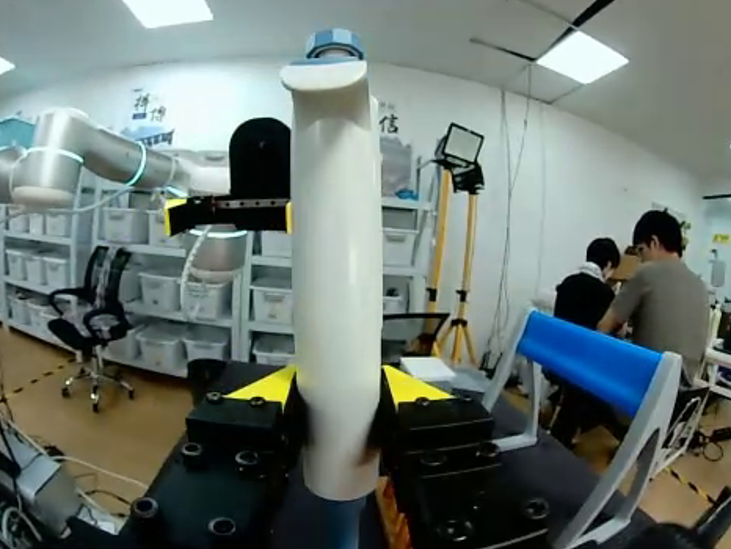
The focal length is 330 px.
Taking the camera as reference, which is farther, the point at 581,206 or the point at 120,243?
the point at 581,206

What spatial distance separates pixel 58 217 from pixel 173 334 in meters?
1.35

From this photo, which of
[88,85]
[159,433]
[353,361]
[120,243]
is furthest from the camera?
[88,85]

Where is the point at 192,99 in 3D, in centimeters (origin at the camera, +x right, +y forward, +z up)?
(-145.0, 223.1, 146.1)

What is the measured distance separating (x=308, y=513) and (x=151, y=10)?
272.7 centimetres

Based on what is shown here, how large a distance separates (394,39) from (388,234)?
151.0 centimetres

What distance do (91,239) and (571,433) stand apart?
140.18 inches

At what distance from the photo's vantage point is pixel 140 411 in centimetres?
151.8

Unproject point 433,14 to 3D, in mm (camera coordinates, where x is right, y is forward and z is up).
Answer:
(488, 1655, 1685)

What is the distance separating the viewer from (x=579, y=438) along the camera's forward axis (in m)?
1.61

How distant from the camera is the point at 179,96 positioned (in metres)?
2.21

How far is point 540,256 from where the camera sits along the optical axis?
275.9cm

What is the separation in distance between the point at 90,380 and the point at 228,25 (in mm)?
2774

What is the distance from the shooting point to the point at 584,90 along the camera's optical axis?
7.210 feet

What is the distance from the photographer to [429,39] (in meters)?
1.98

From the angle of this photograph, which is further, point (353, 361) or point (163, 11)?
point (163, 11)

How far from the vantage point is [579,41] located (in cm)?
150.6

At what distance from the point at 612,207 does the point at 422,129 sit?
235.5cm

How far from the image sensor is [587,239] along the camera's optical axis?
2837 mm

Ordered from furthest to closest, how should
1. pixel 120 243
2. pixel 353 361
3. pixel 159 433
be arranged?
pixel 120 243, pixel 159 433, pixel 353 361

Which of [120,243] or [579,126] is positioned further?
[579,126]

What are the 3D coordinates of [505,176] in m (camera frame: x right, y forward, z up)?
(1.248, 2.644, 0.837)

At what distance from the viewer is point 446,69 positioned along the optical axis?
240.4 centimetres
